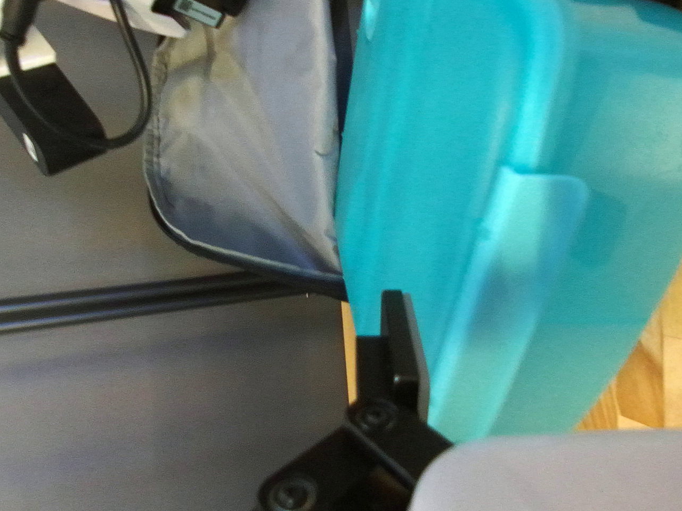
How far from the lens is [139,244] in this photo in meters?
0.729

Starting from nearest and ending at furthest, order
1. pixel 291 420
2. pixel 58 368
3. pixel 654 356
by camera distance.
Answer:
pixel 654 356, pixel 58 368, pixel 291 420

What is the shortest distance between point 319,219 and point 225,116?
114mm

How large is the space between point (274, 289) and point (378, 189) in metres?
0.552

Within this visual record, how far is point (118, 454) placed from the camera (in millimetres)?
711

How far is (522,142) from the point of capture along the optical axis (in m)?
0.148

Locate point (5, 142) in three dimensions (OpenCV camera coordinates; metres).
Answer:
(-0.405, -0.136, 0.669)

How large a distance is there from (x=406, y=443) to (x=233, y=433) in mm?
727

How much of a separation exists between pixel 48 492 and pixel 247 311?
333mm

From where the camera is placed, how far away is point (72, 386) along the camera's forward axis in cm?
69.3

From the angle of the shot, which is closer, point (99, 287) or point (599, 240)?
point (599, 240)

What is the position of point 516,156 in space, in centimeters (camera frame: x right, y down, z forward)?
(4.7, -2.7, 14.9)

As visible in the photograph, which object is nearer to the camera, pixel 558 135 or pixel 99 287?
pixel 558 135

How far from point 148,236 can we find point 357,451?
687 mm

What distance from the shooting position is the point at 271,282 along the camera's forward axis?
791mm

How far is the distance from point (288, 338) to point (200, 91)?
0.463 meters

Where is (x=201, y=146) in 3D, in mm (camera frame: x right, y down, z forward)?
(-100, -78, 399)

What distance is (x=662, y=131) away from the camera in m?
0.151

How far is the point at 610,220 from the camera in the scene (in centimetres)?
16.0

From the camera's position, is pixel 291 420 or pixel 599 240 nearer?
pixel 599 240

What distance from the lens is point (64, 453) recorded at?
688 millimetres

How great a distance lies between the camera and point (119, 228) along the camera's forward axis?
28.32 inches

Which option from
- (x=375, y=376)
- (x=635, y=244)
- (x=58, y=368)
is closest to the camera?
(x=375, y=376)
